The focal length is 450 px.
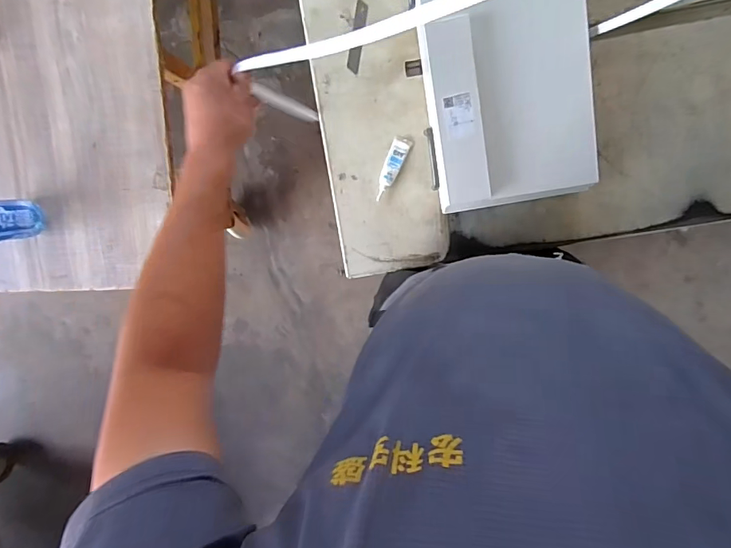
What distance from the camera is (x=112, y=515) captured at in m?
0.257

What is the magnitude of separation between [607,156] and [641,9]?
210 millimetres

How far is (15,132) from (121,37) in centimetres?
24.2

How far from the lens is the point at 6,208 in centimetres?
66.9

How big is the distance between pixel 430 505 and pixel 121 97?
76.2cm

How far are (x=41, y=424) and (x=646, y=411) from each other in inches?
74.10

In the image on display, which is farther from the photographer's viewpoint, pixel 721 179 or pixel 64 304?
pixel 64 304

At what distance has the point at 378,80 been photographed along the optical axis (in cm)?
68.6

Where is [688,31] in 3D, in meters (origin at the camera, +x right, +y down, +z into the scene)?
(0.461, -0.348, 0.666)

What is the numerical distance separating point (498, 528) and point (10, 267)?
90.2 cm

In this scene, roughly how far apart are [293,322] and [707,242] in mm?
1291

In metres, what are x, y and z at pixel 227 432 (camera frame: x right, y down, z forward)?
(-0.461, 0.527, 1.457)

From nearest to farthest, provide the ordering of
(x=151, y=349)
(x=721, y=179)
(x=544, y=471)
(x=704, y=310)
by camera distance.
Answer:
(x=544, y=471)
(x=151, y=349)
(x=721, y=179)
(x=704, y=310)

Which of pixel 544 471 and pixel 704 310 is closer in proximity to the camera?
pixel 544 471

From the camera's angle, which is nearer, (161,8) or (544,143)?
(544,143)

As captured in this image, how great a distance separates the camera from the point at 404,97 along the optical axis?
0.691m

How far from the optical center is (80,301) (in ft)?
4.776

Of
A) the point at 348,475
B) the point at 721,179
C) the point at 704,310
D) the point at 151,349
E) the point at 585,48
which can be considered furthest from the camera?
the point at 704,310

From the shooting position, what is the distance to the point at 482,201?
2.075 ft

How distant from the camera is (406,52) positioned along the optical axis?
2.223ft

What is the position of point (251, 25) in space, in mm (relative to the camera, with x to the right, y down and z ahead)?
(-333, -719, 1289)

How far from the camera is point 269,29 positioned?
4.289 feet

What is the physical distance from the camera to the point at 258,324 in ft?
4.829
